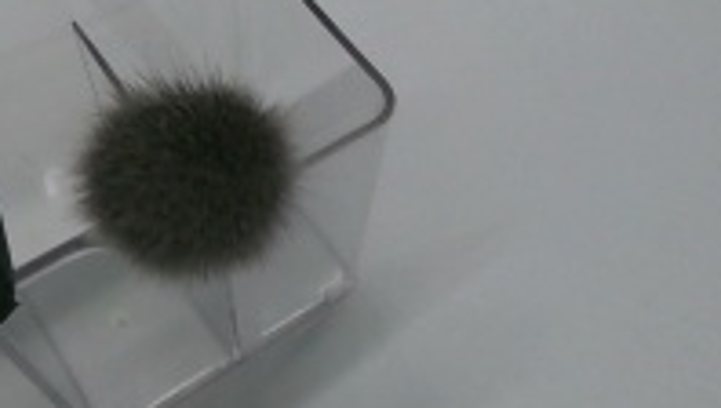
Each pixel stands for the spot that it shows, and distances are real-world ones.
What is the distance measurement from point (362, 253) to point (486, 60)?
8.7cm

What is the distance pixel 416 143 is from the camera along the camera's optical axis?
0.839 feet

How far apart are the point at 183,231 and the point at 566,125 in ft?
0.631

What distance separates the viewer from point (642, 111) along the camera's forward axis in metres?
0.269

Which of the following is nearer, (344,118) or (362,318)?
(344,118)

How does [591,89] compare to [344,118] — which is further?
[591,89]

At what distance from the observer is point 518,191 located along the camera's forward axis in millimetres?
250

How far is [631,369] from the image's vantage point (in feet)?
0.733

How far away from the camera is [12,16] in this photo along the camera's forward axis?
6.03 inches

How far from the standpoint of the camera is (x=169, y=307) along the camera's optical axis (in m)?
0.217

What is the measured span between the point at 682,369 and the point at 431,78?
0.398 ft

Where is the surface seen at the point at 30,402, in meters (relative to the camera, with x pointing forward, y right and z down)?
(0.202, -0.086, 0.052)

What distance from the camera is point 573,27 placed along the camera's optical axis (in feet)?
0.938

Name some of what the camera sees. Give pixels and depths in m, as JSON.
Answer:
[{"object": "bin", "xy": [311, 34], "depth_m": 0.168}, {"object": "dark grey fuzzy pom-pom", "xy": [187, 173], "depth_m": 0.096}]

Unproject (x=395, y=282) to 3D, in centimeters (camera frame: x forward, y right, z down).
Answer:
(23.1, 1.0, 2.3)

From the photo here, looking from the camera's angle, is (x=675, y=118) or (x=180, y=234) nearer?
(x=180, y=234)

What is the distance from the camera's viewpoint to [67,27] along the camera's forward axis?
0.536 ft
